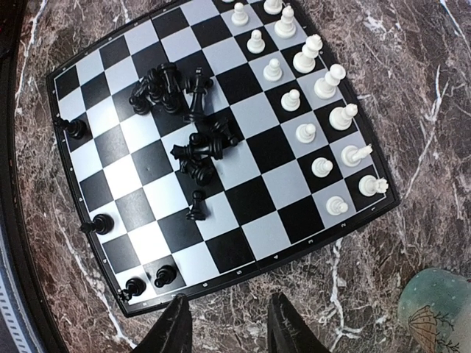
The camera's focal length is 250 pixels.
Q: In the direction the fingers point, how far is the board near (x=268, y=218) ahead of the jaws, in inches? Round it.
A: About 4 inches, forward only.
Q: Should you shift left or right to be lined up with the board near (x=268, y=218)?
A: Right for the board near (x=268, y=218).
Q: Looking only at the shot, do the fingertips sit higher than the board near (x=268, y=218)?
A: Nope.
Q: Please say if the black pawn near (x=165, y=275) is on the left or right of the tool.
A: Easy: left.
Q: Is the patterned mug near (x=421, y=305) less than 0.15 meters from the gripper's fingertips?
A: Nope.
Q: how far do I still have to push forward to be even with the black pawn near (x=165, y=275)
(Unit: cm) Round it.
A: Estimated 8 centimeters.
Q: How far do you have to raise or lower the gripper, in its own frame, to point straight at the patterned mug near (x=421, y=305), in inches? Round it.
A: It's 4 inches down.
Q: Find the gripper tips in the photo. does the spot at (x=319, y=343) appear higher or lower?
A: In the photo, the spot at (x=319, y=343) appears lower than the gripper tips.
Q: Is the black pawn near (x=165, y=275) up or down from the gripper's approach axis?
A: You'd move down.
